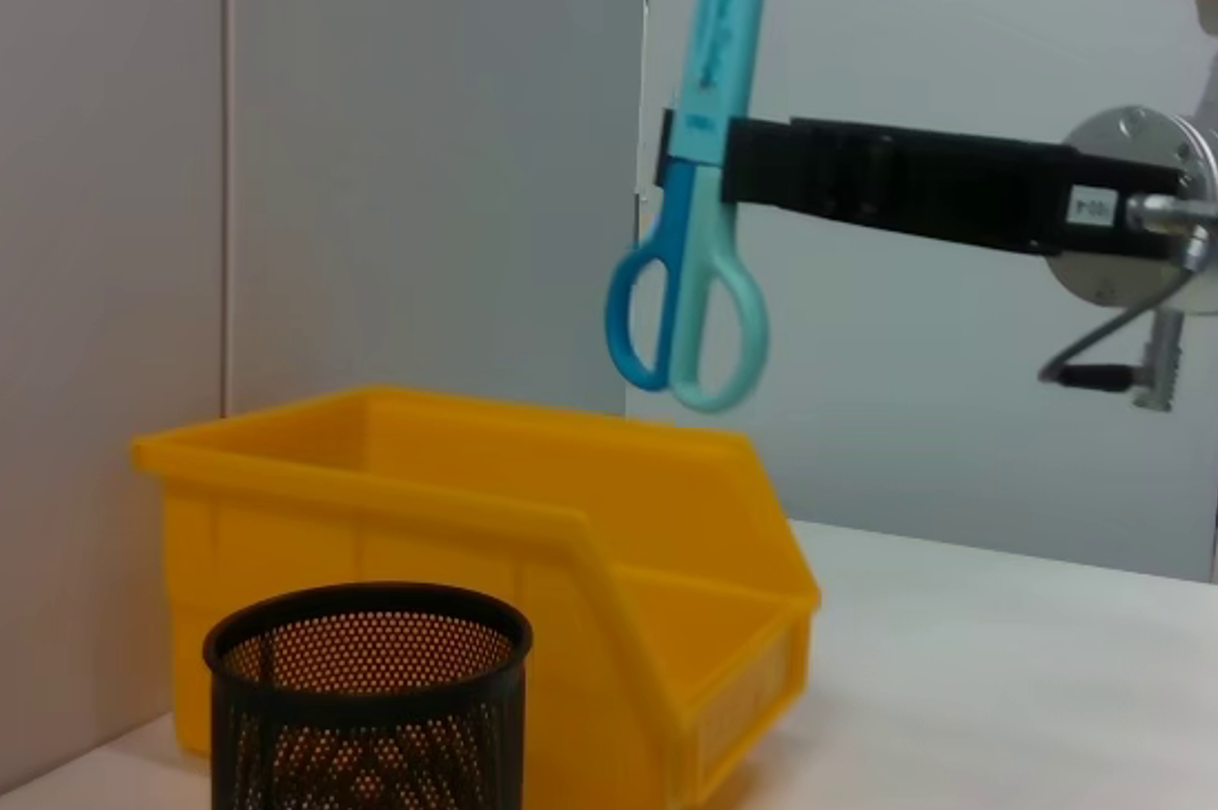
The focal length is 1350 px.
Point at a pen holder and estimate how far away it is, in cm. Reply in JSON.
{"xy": [370, 699], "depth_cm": 31.5}
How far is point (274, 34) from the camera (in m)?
0.572
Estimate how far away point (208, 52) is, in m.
0.537
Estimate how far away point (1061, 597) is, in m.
0.746
